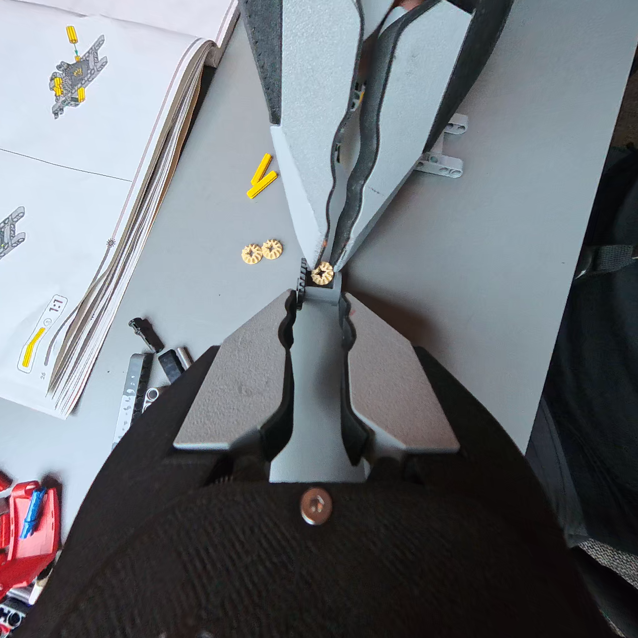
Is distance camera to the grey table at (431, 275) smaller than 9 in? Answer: Yes.
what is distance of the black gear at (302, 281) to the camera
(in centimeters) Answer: Somewhere near 13.6 cm.
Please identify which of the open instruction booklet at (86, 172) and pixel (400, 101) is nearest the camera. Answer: Pixel (400, 101), I think.
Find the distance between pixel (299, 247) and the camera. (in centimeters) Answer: 16.8 cm or so.
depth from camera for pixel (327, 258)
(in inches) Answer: About 6.4 in.
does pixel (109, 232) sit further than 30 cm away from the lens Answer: No.
